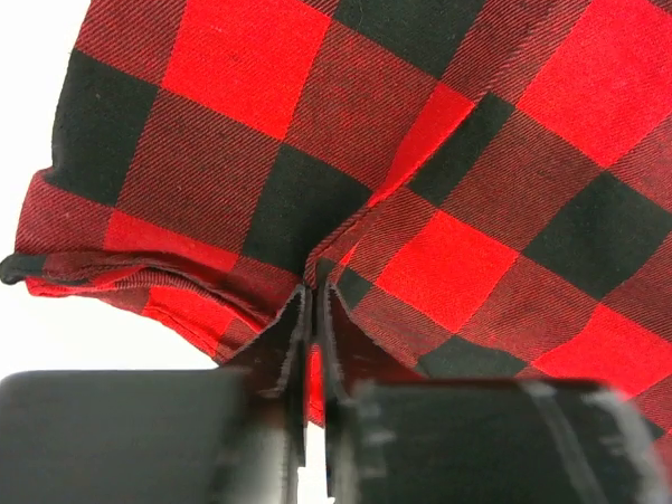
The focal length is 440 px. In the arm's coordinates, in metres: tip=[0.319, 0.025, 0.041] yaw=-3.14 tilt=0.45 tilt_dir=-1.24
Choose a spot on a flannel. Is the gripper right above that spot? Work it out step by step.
Flannel: pixel (437, 140)
Going straight down, the gripper lands at: (320, 275)
Error right in the picture ≈ 0.037 m
Error up in the picture ≈ 0.047 m
Picture right, in the arm's axes = (cos(yaw), sin(yaw)) = (cos(-3.14), sin(-3.14)) = (-1.000, -0.002)
Picture up, in the arm's axes = (-sin(yaw), cos(yaw)) = (0.002, -1.000)
Move = error right · picture right + error up · picture up = 0.037 · (-1.000, -0.002) + 0.047 · (0.002, -1.000) = (-0.037, -0.047) m
Goal = tip + move = (0.319, 0.025) + (-0.037, -0.047) = (0.282, -0.022) m
Distance to move = √((-0.037)² + (-0.047)²) = 0.060 m
Lined up (within 0.02 m)? 0.060 ≥ 0.02, so no
